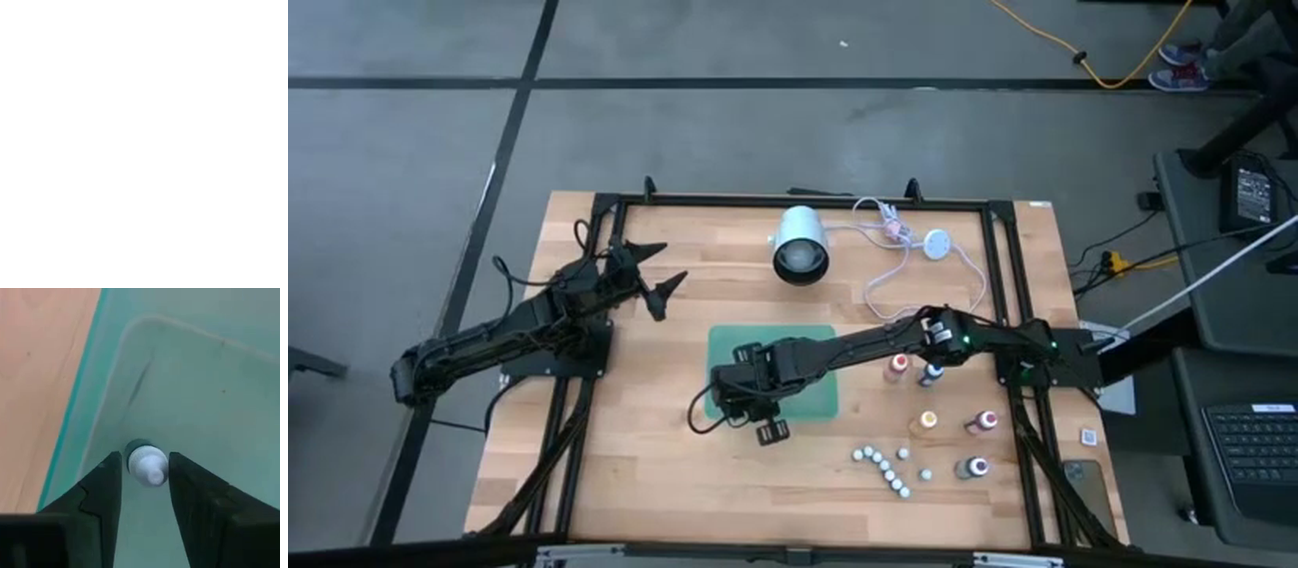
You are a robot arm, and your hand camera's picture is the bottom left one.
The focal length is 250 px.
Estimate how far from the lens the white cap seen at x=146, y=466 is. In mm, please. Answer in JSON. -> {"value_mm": 109}
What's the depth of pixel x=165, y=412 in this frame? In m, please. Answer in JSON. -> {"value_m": 0.144}
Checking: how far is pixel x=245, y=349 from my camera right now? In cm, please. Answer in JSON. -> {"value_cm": 14.8}
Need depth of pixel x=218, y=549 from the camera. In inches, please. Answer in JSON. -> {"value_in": 2.6}
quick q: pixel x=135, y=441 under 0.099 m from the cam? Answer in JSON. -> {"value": false}
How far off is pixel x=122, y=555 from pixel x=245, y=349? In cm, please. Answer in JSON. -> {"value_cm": 13.8}
